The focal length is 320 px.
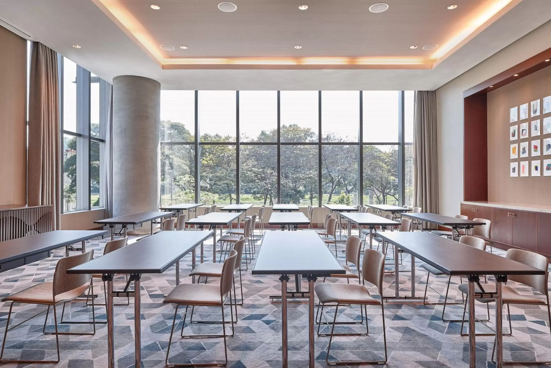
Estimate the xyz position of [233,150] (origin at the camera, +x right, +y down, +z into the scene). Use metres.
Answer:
(-1.35, -1.08, 10.34)

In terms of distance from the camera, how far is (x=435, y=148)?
31.3ft

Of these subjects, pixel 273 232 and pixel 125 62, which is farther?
pixel 125 62

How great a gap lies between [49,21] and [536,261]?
7.29m

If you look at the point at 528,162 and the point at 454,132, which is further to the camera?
the point at 454,132

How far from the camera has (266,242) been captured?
3289 millimetres

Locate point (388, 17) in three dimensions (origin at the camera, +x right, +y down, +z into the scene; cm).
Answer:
(198, -291, 560)

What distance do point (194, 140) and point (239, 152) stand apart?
1.48m

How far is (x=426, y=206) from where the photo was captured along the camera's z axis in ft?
31.1

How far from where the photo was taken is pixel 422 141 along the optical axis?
9.57 m

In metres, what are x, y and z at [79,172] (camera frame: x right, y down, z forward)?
(-5.27, -0.31, 8.61)

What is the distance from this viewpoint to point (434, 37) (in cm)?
645

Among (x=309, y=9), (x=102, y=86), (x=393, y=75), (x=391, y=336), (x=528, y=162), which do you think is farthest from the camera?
(x=102, y=86)

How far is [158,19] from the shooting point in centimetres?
571

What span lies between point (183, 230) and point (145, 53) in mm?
3920

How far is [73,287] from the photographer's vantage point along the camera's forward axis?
8.49ft

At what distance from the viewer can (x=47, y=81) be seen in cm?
664

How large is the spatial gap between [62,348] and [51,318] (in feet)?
2.60

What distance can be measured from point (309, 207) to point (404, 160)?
3.99 meters

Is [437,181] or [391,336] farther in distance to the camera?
[437,181]

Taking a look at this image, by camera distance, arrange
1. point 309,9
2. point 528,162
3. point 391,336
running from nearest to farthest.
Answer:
point 391,336
point 309,9
point 528,162

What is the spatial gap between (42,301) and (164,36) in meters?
5.45

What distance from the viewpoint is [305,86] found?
8797mm
